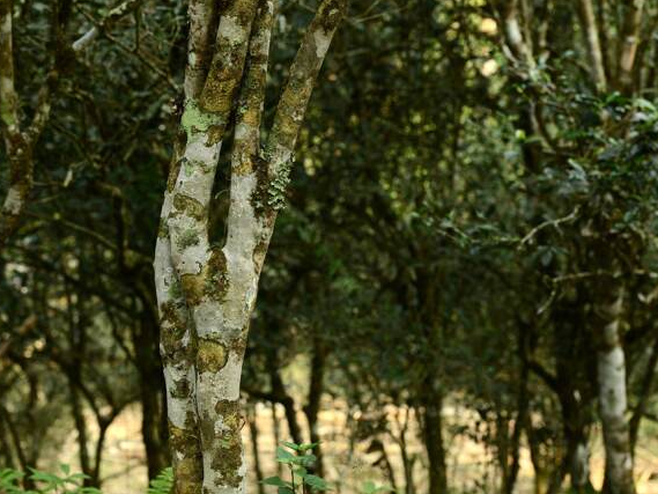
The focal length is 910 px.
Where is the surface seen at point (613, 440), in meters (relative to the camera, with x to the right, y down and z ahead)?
(2.33, 1.58, 7.46)

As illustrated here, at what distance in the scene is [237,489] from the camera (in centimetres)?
397

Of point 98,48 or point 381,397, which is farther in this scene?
point 381,397

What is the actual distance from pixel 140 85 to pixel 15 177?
3.05 m

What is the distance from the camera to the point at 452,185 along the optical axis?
31.4ft

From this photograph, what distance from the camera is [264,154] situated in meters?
4.10

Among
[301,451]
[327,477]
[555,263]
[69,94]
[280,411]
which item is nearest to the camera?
[301,451]

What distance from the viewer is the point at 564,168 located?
727 cm

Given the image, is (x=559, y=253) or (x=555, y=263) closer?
(x=559, y=253)

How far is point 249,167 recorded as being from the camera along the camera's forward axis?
4.04 meters

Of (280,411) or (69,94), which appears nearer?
(69,94)

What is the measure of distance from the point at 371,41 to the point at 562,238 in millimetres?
3133

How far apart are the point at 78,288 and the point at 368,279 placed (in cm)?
329

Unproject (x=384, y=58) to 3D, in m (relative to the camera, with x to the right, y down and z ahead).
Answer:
(0.58, -1.98, 9.57)

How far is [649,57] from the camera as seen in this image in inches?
337

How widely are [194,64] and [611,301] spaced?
15.1 feet

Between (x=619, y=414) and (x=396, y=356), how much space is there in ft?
8.29

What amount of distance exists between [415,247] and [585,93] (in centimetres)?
299

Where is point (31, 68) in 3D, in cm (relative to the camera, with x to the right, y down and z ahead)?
(-233, -140, 708)

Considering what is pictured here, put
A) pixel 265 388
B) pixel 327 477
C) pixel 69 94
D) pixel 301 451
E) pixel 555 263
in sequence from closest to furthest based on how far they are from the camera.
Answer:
pixel 301 451 → pixel 69 94 → pixel 555 263 → pixel 265 388 → pixel 327 477

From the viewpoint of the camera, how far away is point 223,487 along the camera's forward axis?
13.0 feet

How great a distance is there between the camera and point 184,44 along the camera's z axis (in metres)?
7.00

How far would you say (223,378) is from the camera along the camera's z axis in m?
3.93
